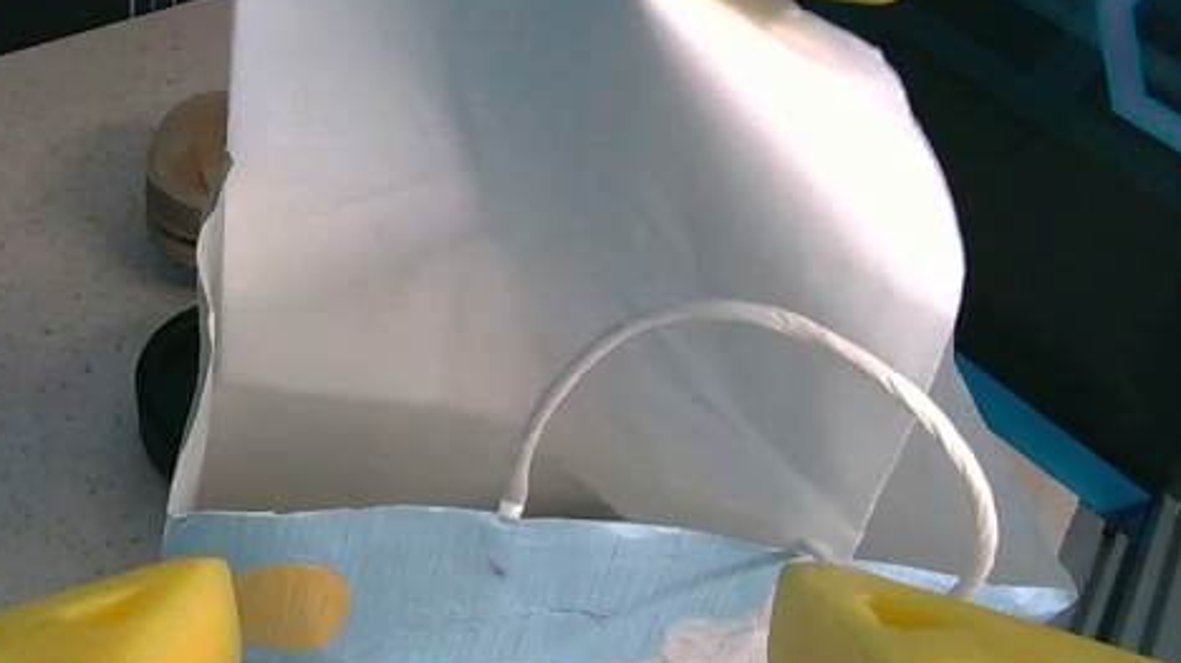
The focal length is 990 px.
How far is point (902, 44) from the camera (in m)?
0.664
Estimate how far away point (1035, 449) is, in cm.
67.3
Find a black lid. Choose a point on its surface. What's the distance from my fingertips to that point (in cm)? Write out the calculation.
Where the fingertips would meet: pixel (502, 611), depth: about 9.3 cm
Black lid: pixel (162, 392), depth: about 45.4 cm
Forward = object depth - fingertip depth = 45.4 - 9.3 = 36.1 cm
Right of the fingertips: about -15.2 cm
Down from the fingertips: about 3.1 cm
Total distance = sqrt(forward^2 + right^2 + down^2) = sqrt(36.1^2 + (-15.2)^2 + 3.1^2) = 39.3 cm
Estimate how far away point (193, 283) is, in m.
0.562
